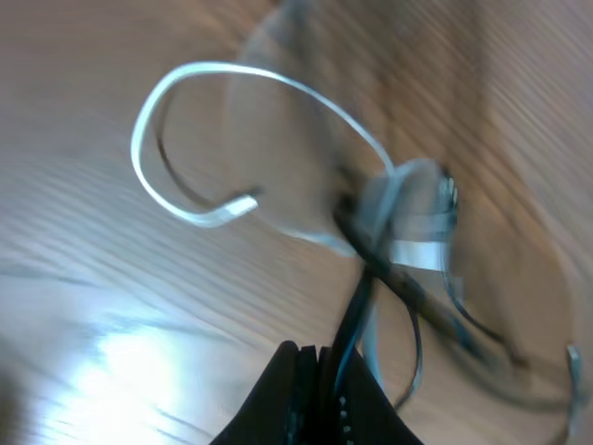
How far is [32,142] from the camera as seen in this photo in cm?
24.8

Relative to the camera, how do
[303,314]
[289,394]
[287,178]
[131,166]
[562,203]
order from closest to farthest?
[289,394]
[131,166]
[287,178]
[303,314]
[562,203]

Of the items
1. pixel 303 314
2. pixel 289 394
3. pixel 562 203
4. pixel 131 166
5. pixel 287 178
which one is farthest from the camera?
pixel 562 203

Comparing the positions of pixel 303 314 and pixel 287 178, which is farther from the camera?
pixel 303 314

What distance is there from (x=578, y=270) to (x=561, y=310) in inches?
1.64

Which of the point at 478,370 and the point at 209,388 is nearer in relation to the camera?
the point at 209,388

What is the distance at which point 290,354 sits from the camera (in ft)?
0.279

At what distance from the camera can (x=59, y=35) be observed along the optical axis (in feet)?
0.790

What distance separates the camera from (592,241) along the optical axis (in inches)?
14.02

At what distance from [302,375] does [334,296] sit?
0.236m

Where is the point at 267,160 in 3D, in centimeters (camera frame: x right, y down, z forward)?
(-2.0, -4.3, 28.0)

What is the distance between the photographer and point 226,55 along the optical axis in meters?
0.262

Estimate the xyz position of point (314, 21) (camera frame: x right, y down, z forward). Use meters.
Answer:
(0.012, -0.135, 0.269)

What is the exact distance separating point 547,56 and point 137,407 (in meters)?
0.415

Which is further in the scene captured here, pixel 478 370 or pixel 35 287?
pixel 478 370

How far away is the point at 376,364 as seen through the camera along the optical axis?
330 mm

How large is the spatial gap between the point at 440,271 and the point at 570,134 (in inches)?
6.44

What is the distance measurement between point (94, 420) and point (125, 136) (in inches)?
7.87

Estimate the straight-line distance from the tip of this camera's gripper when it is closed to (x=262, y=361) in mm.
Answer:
226

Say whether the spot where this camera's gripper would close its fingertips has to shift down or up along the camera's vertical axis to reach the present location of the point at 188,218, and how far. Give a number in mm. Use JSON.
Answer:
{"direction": "up", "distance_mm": 37}

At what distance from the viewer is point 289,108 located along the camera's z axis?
0.906 feet

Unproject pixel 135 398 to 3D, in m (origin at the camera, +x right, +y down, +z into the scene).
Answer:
(-0.115, 0.126, 0.292)

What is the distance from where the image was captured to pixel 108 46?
247mm

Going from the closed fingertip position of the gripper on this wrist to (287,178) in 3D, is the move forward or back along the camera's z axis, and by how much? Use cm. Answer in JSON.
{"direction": "forward", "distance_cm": 19.0}

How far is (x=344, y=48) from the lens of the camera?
0.907 ft

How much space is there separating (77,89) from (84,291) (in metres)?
0.128

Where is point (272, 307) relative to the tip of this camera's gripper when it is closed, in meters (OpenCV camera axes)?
(-0.022, 0.029, 0.206)
